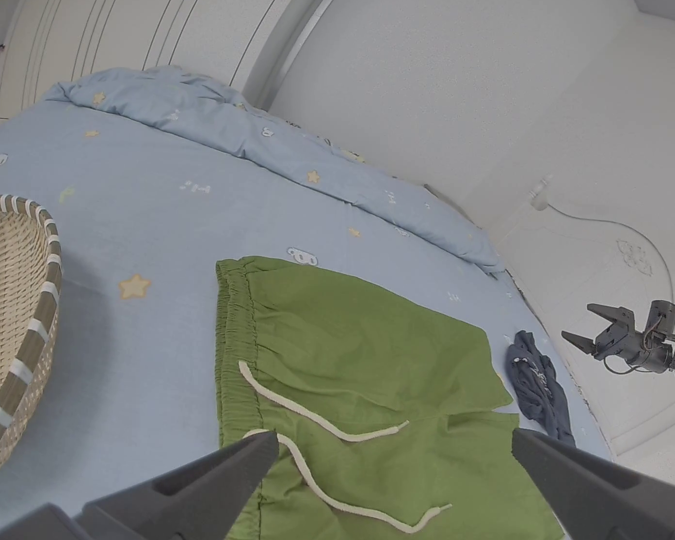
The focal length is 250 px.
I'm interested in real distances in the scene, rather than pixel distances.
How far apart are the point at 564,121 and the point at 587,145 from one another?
1.046 ft

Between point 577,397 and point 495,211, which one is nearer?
point 577,397

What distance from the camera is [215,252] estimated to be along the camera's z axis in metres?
0.330

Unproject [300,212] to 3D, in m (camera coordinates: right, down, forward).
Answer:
(-0.076, -0.118, 0.521)

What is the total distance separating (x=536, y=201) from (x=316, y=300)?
152.4 cm

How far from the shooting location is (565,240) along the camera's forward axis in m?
0.945

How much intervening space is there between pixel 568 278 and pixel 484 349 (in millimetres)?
894

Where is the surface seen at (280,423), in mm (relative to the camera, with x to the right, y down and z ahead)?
(-52, 124, 185)

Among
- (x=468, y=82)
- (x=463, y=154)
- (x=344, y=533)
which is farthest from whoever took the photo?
(x=463, y=154)

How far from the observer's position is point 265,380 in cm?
21.0

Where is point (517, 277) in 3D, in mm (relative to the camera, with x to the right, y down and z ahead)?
(970, 14, 1151)

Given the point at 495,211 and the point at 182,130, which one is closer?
the point at 182,130

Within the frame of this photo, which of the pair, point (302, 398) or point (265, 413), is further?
point (302, 398)

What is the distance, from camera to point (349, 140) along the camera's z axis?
5.020 feet

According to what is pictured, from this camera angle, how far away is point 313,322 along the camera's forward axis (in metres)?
0.301

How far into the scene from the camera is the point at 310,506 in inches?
5.44

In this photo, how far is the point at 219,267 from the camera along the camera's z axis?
29.6 centimetres

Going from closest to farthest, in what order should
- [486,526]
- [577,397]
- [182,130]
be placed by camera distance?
[486,526]
[182,130]
[577,397]

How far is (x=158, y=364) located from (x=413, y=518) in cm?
28.7

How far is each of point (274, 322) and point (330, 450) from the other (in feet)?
0.461

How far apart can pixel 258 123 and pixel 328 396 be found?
68.2cm

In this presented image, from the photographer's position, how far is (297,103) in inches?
54.16

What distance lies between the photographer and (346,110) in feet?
4.648
